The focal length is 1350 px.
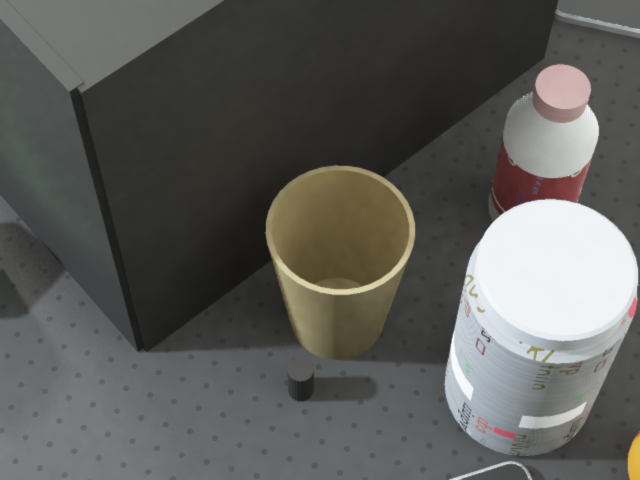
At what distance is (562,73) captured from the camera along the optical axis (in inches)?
29.02

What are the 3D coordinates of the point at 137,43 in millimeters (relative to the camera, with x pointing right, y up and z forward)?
(-79, 85, 581)

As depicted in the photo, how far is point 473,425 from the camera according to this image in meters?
0.75

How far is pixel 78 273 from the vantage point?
79.3 centimetres

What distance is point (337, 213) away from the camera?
76.1 cm

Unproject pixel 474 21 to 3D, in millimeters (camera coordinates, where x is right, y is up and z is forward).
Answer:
(90, 127, 785)

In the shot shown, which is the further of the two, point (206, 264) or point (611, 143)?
point (611, 143)

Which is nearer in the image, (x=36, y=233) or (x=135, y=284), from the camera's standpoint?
(x=135, y=284)

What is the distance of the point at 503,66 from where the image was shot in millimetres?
862

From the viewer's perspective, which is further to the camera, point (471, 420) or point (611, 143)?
point (611, 143)

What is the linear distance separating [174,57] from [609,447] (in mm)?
345

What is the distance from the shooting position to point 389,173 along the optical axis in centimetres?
85.4

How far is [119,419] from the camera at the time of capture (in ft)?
2.53

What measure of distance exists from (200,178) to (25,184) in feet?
0.42

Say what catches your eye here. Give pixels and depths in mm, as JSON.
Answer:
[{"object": "bottle", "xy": [545, 142], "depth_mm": 746}, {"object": "cap", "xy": [300, 379], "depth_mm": 752}]

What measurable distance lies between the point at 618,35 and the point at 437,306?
24.4 cm

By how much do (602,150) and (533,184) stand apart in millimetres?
111

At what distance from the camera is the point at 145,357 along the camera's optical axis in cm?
79.0
